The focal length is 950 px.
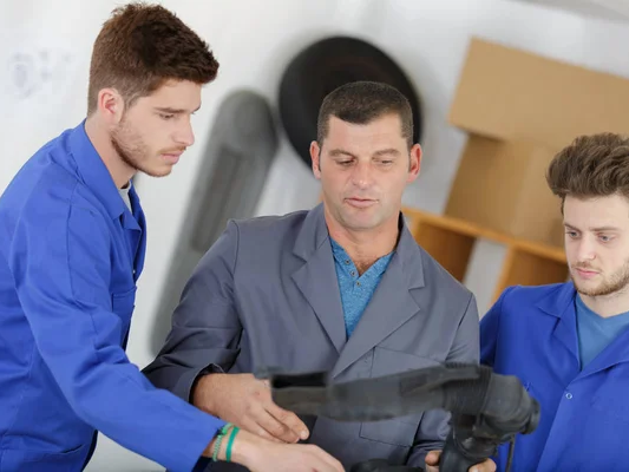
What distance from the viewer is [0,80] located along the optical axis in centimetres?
352

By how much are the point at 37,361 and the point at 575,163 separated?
1070 millimetres

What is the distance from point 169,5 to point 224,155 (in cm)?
62

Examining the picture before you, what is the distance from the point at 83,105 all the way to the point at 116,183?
207cm

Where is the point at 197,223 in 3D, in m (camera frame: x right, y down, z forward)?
(-0.48, -0.05, 3.88)

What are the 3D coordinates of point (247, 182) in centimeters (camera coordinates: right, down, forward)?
(-27, -22, 390)

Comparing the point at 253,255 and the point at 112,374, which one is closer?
the point at 112,374

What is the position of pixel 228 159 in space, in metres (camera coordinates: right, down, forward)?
(-0.35, -0.31, 3.86)

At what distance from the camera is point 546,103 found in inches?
132

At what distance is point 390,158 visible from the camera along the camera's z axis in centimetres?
177

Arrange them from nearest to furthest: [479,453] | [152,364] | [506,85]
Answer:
[479,453]
[152,364]
[506,85]

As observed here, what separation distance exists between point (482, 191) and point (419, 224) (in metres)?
0.27

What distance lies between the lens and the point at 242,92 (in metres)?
3.88

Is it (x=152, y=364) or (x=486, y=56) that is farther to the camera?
(x=486, y=56)

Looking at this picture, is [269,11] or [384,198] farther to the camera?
[269,11]

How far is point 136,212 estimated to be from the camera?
5.89ft

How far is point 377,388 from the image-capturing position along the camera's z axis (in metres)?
1.26

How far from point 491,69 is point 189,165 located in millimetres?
1265

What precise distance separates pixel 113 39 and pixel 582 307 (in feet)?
3.45

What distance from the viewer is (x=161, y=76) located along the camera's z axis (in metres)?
1.60

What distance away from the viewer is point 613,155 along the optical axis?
1841 millimetres

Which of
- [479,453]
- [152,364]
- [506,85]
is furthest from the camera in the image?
[506,85]

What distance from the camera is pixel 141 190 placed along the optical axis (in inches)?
149
